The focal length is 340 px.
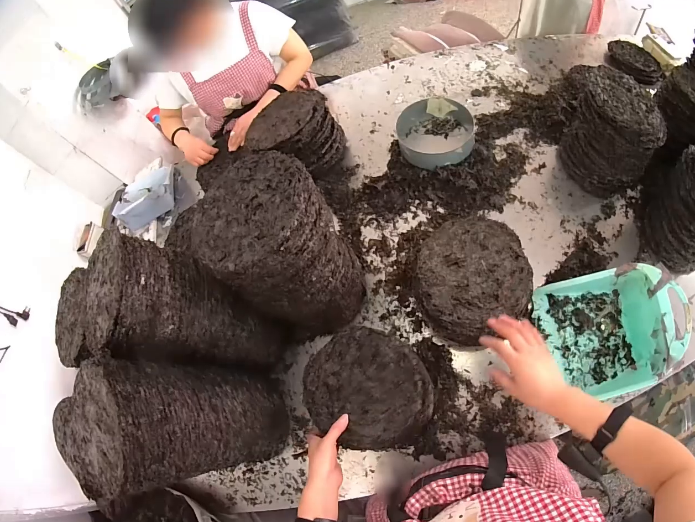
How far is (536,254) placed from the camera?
0.661m

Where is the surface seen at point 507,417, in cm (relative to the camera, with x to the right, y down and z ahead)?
(30.9, 31.0, 56.5)

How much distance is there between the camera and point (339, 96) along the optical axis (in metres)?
0.976

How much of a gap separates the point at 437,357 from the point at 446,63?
875 mm

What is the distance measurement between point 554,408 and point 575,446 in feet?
0.202

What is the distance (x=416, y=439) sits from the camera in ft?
1.971

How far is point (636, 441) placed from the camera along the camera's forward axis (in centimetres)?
24.6

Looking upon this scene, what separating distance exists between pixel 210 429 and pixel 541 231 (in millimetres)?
769

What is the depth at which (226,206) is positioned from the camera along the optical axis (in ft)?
1.606

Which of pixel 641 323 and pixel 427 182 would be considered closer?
pixel 641 323

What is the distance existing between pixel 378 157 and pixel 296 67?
423 millimetres

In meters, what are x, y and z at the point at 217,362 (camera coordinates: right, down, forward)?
(-0.254, 0.182, 0.592)

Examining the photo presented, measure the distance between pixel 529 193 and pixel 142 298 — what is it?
0.811m

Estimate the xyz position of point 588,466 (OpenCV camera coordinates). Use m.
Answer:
(0.293, 0.258, 0.286)

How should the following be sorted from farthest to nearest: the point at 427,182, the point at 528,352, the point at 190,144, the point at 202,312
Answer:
the point at 190,144
the point at 427,182
the point at 202,312
the point at 528,352

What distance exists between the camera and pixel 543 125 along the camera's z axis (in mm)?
741

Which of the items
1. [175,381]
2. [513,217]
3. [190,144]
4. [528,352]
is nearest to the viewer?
[528,352]

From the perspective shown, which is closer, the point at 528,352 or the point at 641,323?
the point at 528,352

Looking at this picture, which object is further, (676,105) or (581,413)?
(676,105)

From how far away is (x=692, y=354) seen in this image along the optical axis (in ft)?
1.479

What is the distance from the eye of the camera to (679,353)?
36.9cm

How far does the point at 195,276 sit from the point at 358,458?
0.480 meters

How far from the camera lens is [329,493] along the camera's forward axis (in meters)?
0.402
